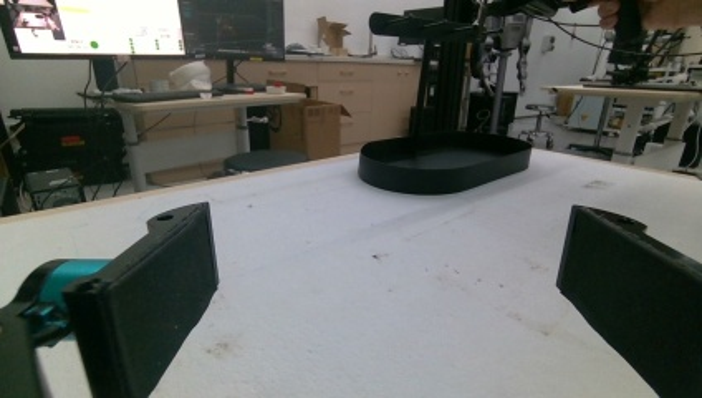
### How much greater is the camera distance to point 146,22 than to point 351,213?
1.11 meters

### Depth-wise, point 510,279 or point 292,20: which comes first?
Point 510,279

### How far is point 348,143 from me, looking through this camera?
3.10 meters

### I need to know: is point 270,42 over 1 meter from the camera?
Yes

